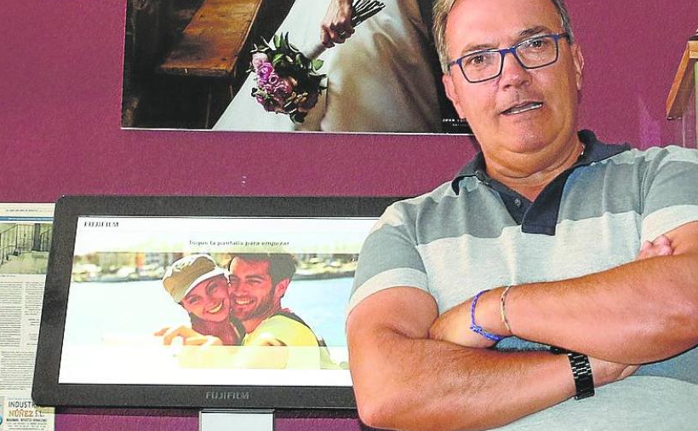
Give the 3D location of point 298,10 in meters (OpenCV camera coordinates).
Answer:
(-0.10, -0.42, 2.49)

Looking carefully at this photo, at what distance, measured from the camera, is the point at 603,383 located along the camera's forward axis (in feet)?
4.70

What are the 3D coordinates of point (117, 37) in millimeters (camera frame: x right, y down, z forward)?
(-479, -369, 2494)

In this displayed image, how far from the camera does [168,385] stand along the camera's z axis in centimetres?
211

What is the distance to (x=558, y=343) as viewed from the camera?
142 centimetres

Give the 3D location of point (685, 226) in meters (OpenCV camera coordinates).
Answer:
(0.41, 0.01, 1.49)

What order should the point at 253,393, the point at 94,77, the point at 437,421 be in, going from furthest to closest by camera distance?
the point at 94,77, the point at 253,393, the point at 437,421

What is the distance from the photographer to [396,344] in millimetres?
1506

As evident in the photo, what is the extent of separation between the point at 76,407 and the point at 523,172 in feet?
3.06

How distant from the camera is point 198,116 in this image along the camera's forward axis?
8.04ft

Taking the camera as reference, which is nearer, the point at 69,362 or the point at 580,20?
the point at 69,362

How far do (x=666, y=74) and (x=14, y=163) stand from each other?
1.33m

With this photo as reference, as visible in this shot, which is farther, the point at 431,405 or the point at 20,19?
the point at 20,19

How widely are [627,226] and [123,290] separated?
98cm

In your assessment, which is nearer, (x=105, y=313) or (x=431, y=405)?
(x=431, y=405)

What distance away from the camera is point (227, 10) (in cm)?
249

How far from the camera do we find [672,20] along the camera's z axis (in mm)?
2487

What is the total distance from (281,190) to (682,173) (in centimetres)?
105

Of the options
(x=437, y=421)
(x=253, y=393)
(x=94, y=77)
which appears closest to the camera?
(x=437, y=421)

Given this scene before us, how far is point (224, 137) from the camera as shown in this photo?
2464 mm

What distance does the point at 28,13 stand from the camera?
251cm

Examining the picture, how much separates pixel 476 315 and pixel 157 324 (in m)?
0.84

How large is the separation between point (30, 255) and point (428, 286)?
1.08 m
